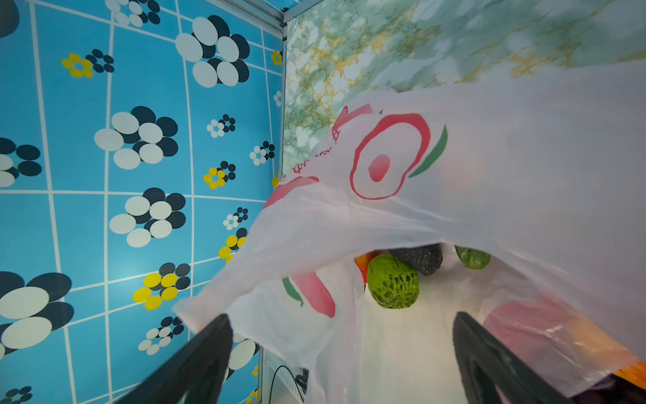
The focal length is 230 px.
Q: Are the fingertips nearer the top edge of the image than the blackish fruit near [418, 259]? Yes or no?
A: No.
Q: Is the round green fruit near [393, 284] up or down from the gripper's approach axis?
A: Down.
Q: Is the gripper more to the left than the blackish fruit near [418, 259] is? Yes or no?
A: Yes.
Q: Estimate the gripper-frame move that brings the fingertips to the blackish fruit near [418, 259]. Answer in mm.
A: Right by 98 millimeters, down by 97 millimeters, forward by 153 millimeters.
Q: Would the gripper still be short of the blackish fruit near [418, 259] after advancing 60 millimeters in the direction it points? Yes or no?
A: Yes.
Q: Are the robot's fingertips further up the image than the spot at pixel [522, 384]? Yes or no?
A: Yes.
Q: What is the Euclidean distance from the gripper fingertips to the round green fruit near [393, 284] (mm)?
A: Roughly 201 millimeters.
